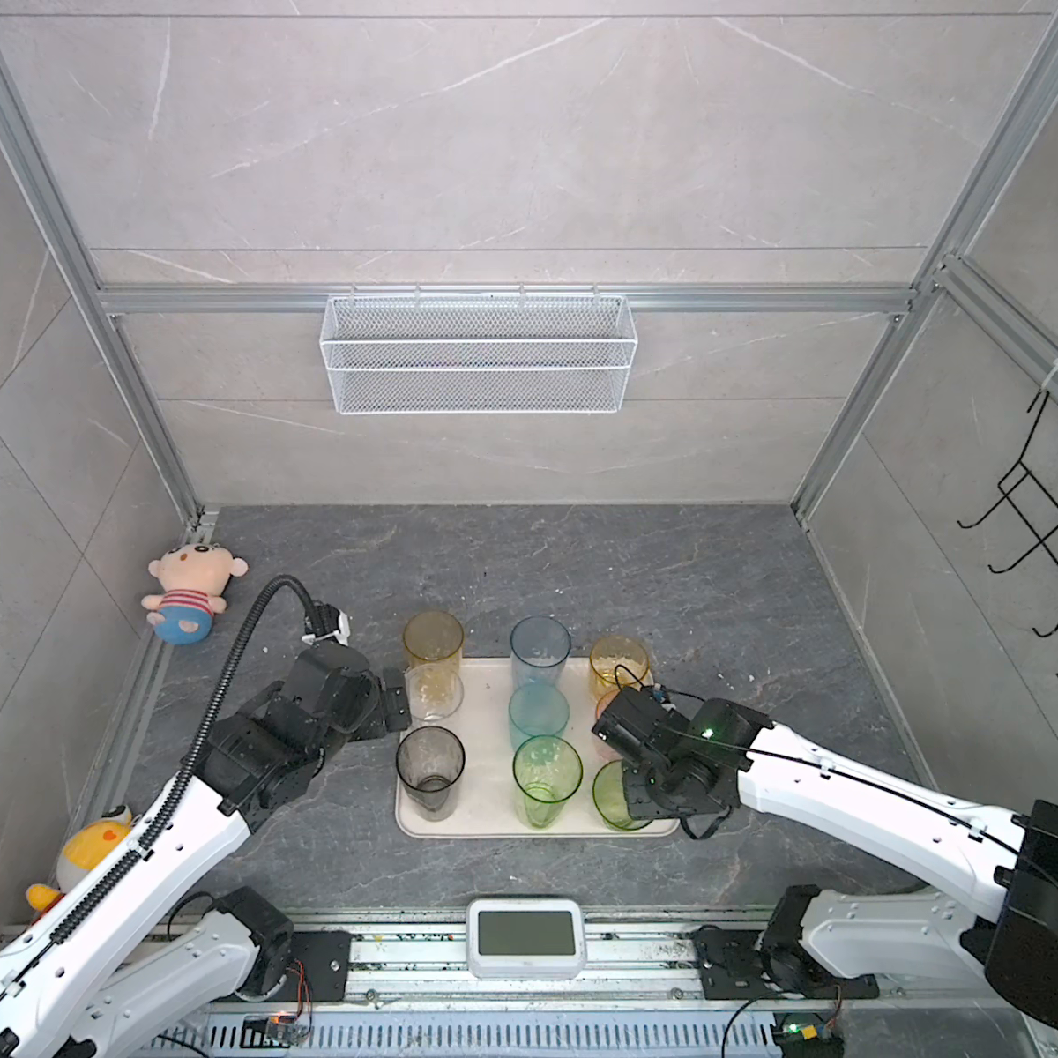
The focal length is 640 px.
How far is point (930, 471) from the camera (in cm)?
95.6
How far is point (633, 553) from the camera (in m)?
1.17
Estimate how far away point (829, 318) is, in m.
0.98
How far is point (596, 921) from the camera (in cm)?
78.9
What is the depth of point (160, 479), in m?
1.17
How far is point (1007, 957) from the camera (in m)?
0.43
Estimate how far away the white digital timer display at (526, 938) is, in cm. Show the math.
Opposite edges: (467, 938), (585, 938)
Physical size: about 13.5 cm
Size in the image = 585 - 467 = 118 px
Depth = focal length * physical size / size in the image = 640 * 13.5 / 118 = 73.2 cm
